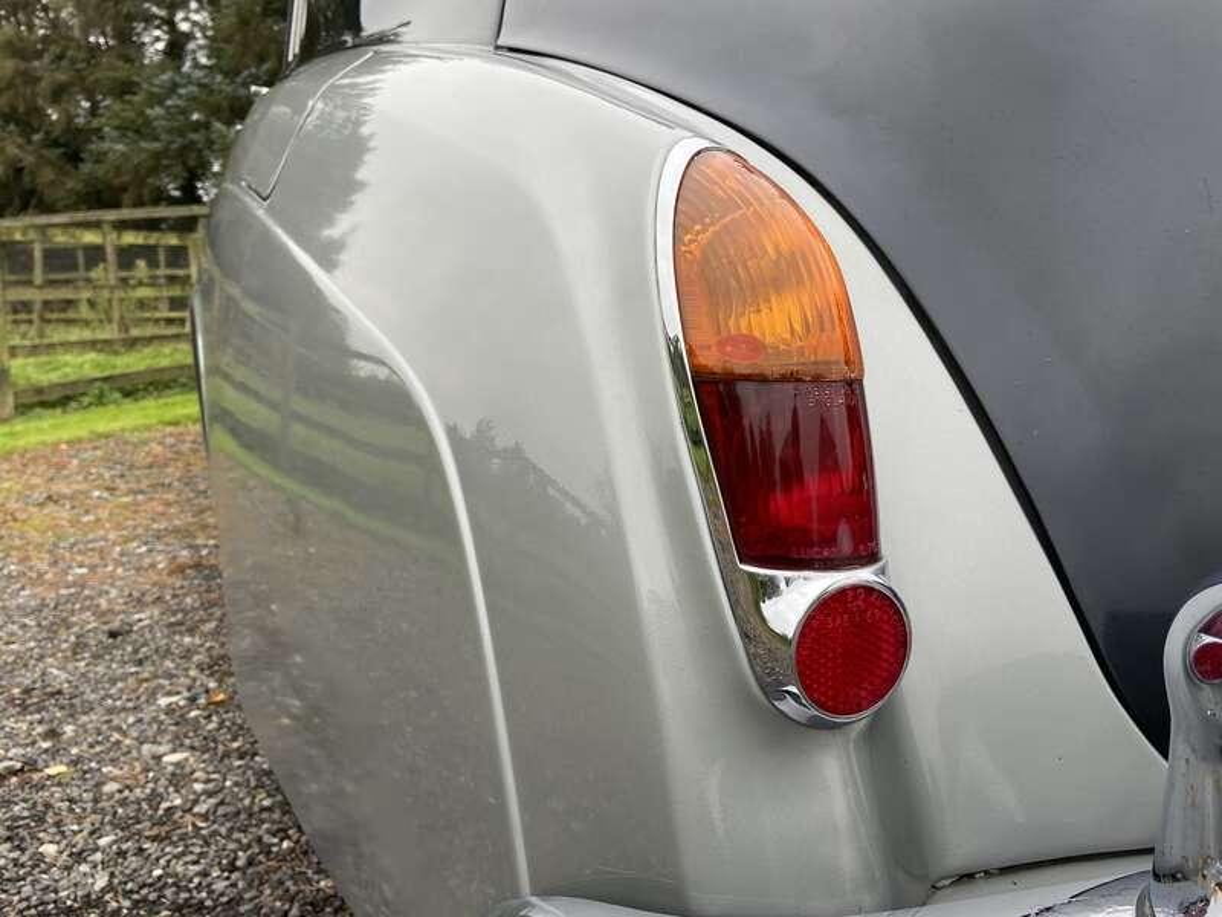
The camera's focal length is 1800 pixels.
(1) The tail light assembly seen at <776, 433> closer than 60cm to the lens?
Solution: No.
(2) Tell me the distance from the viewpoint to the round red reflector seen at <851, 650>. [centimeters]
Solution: Its depth is about 85.2cm.
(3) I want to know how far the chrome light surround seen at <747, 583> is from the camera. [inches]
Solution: It's about 33.6in away.
